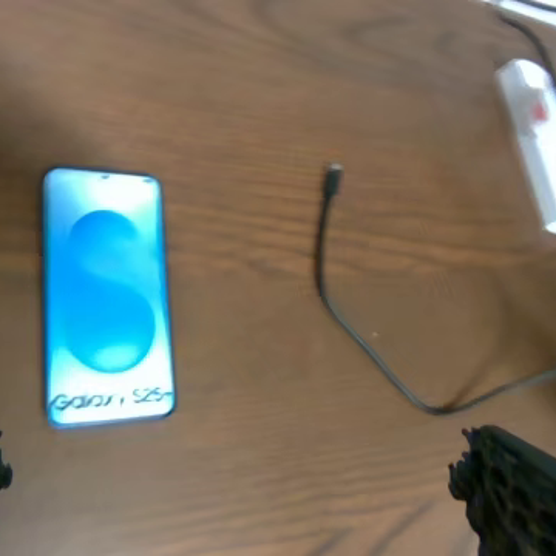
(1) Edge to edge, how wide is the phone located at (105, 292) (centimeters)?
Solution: Around 7.4 centimeters.
